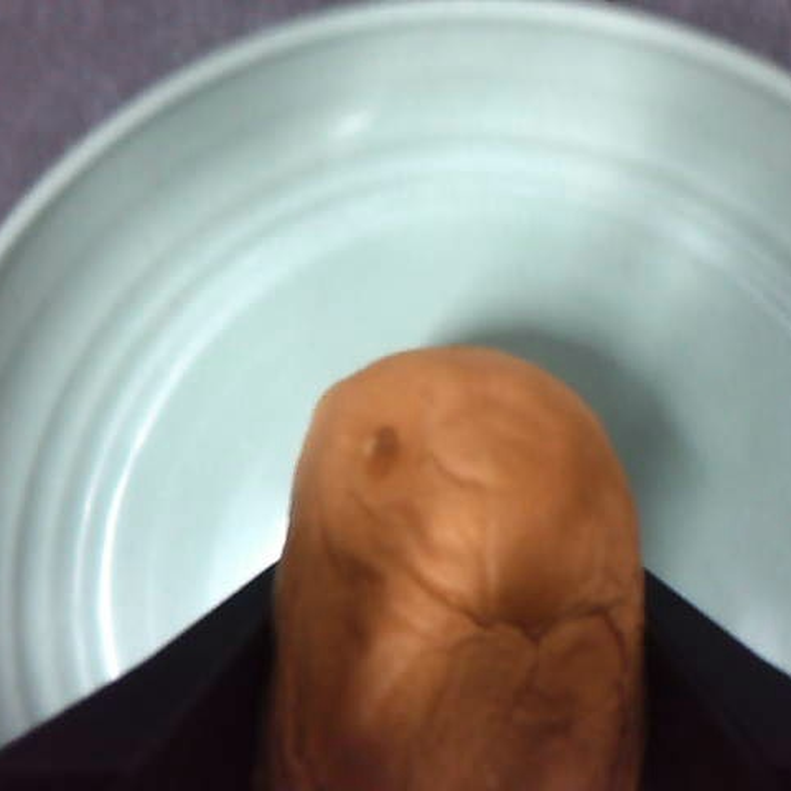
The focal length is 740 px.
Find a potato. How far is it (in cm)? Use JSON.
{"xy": [460, 572], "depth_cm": 8.0}
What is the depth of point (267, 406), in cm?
14.0
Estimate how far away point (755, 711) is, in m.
0.07
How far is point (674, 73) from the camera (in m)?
0.12
